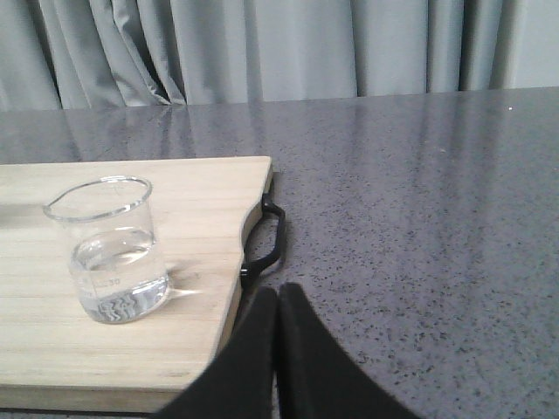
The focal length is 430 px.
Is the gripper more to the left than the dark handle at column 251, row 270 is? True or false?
false
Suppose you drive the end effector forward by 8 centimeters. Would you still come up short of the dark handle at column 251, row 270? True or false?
true
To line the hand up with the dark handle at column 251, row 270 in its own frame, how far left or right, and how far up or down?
left 1.8 centimeters / down 6.0 centimeters
